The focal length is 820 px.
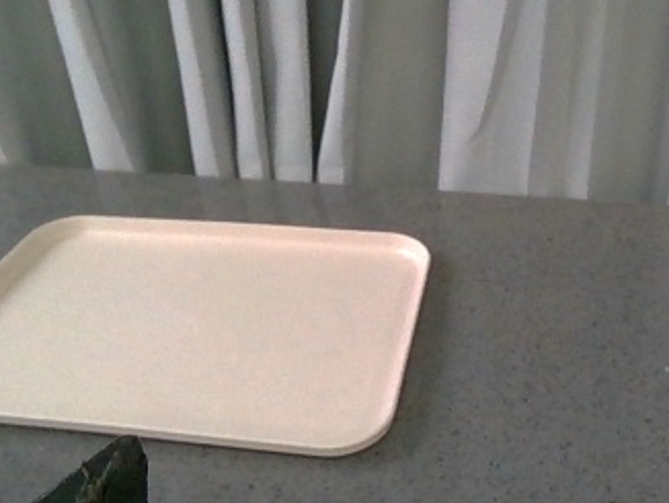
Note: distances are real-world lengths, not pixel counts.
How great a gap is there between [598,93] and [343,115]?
0.674ft

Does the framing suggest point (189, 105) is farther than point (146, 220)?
Yes

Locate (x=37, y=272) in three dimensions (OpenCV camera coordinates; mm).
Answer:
(-216, 16, 622)

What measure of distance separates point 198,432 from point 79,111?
429 mm

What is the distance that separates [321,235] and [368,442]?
0.732 ft

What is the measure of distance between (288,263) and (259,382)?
13.8 cm

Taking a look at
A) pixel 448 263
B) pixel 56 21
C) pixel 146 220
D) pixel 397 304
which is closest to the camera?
pixel 397 304

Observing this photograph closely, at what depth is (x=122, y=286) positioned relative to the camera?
598mm

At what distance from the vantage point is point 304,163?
724 mm

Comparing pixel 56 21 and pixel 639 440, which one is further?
pixel 56 21

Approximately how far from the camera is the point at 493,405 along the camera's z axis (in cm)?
46.0

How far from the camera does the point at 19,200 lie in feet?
2.42

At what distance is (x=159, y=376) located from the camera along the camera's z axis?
1.657 feet

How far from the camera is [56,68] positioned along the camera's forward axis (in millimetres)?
765

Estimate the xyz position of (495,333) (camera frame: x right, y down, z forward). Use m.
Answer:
(0.104, 0.053, 0.519)

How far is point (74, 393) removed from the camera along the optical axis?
19.57 inches

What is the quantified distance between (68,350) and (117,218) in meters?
0.15

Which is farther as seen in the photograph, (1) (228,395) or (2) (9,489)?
(1) (228,395)

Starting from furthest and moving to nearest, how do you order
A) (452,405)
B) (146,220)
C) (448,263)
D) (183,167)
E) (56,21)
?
(183,167) > (56,21) > (146,220) > (448,263) > (452,405)

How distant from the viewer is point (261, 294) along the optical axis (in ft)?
1.90

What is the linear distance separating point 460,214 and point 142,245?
25.1 centimetres

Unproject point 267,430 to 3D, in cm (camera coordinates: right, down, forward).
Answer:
(-3.6, 9.9, 45.5)

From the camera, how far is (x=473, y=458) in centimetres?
42.4
